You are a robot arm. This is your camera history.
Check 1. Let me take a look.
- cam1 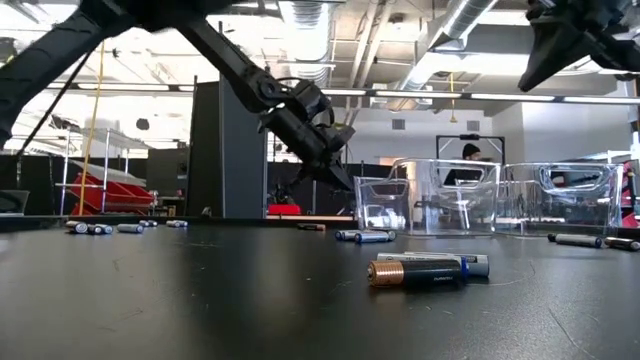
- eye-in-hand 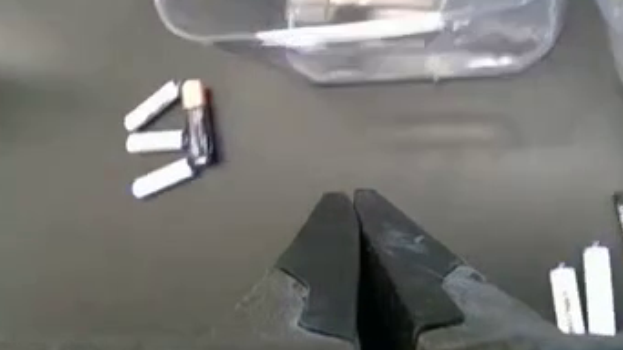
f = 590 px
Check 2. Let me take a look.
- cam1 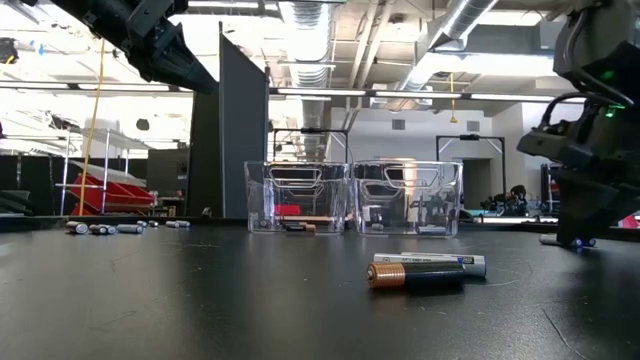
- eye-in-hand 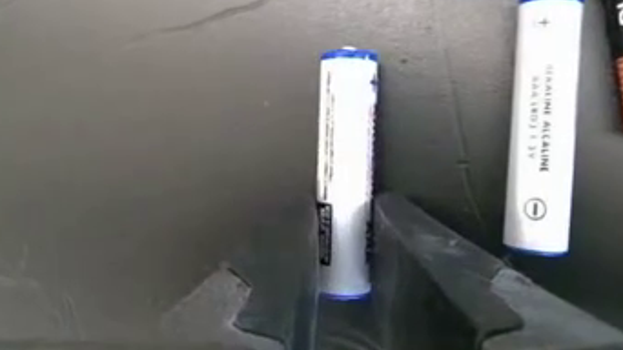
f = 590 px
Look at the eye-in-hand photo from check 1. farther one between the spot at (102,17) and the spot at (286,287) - the spot at (102,17)
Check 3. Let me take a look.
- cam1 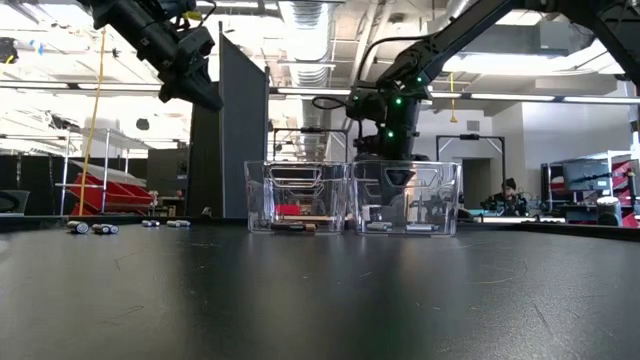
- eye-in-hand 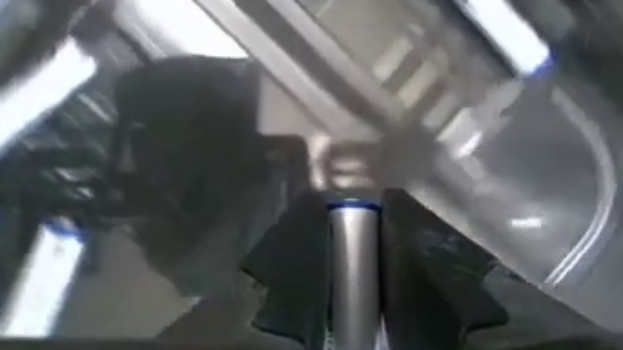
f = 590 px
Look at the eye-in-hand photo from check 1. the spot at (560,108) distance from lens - 27.9 centimeters
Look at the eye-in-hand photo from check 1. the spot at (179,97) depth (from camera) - 36.5 centimeters
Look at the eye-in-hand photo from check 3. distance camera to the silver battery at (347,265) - 9.3 centimeters
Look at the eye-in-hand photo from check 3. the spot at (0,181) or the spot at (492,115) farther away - the spot at (492,115)
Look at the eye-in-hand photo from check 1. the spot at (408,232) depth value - 9.0 centimeters
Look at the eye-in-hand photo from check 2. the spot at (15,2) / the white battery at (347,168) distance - 8.1 centimeters
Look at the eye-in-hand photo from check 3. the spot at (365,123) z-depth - 15.6 centimeters
